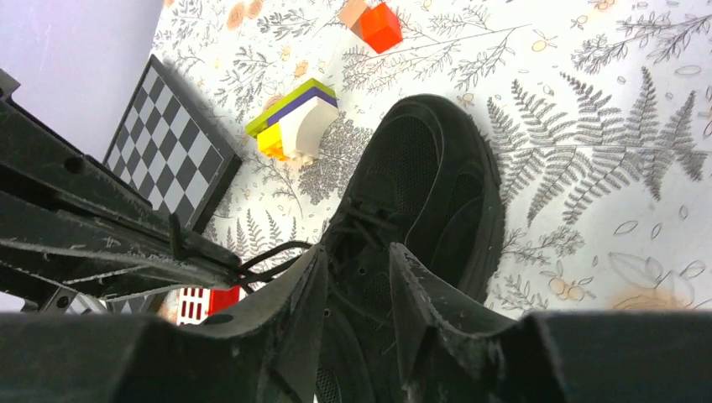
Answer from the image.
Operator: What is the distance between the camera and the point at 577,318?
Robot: About 3.4 centimetres
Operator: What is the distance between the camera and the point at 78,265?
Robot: About 17.3 centimetres
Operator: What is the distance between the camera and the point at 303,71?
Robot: About 38.3 centimetres
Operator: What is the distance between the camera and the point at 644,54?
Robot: About 21.1 centimetres
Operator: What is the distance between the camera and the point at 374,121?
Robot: About 31.8 centimetres
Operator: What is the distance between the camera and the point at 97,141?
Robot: About 66.6 centimetres
